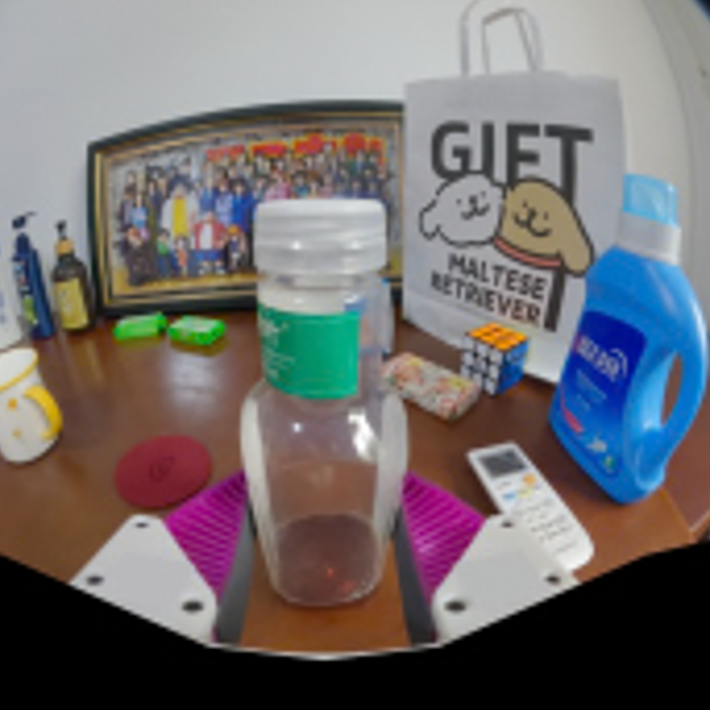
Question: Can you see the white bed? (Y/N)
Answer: N.

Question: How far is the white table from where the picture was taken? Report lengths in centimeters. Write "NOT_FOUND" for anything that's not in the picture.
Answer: NOT_FOUND

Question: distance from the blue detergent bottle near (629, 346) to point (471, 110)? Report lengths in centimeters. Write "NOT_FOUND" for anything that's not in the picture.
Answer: 31 cm.

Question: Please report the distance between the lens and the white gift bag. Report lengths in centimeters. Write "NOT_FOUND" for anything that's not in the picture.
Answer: 35 cm.

